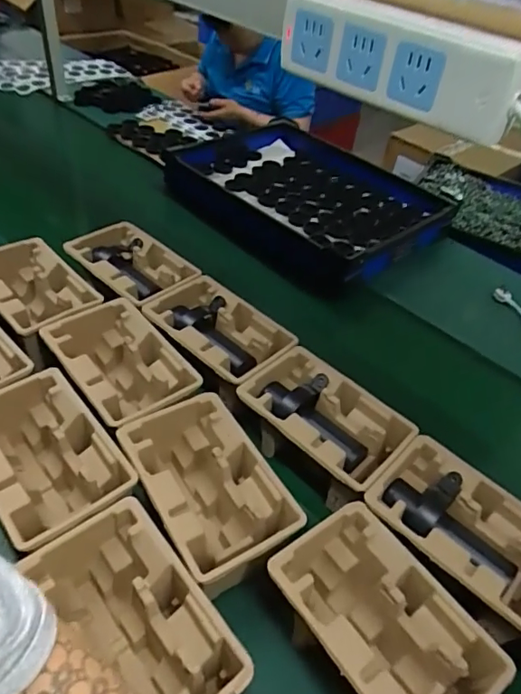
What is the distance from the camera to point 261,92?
5.495 feet

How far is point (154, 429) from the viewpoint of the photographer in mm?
711

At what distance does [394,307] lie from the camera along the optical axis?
1.151m

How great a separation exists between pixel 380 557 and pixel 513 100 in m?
0.476

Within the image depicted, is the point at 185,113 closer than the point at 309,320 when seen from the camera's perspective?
No

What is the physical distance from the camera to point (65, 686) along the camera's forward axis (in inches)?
11.00

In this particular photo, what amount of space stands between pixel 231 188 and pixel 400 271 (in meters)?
0.477

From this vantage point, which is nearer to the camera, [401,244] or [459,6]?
[459,6]

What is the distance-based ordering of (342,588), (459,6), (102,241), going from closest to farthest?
(459,6), (342,588), (102,241)

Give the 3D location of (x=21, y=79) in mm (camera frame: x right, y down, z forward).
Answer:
(-722, -809, 1552)

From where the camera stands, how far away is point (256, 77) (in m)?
1.594

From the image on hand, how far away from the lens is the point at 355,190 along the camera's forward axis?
1342 mm

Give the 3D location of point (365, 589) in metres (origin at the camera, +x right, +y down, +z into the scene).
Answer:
(0.124, 0.285, 0.604)

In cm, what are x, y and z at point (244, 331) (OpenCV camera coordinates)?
(-2.7, -2.7, 86.7)

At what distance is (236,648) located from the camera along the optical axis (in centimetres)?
49.5

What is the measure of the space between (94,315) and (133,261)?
184 mm

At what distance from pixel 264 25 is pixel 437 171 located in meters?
1.309

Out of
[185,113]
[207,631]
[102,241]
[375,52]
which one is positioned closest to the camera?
[375,52]

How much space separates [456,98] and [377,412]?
0.512 m

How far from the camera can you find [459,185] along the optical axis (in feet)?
4.986

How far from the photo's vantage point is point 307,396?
749 mm

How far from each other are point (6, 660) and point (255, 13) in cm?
45.6

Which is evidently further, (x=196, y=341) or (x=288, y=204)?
(x=288, y=204)
